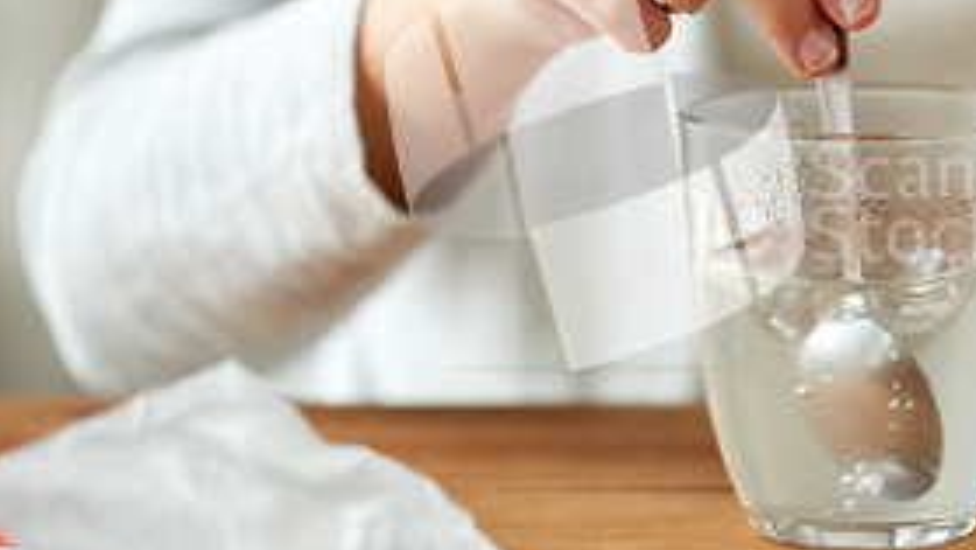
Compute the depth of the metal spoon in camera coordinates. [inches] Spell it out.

Twenty inches

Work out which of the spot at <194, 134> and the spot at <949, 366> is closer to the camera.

The spot at <949, 366>

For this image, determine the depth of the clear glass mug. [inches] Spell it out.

Twenty inches

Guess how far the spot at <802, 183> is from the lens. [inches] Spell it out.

Twenty inches

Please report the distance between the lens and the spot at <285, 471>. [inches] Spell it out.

Eighteen inches

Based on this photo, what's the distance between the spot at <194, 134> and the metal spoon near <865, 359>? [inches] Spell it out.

Eleven inches

